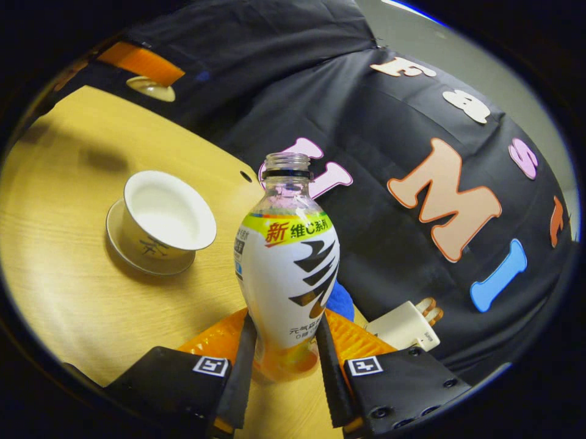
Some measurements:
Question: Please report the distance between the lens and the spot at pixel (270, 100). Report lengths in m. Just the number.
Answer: 0.765

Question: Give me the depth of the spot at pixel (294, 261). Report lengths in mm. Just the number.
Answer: 86

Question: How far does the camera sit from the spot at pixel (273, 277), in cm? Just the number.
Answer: 8.6

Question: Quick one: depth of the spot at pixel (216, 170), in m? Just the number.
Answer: 0.501

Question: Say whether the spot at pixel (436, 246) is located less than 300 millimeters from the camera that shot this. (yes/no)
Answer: No.

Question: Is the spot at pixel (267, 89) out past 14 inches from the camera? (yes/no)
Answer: Yes.

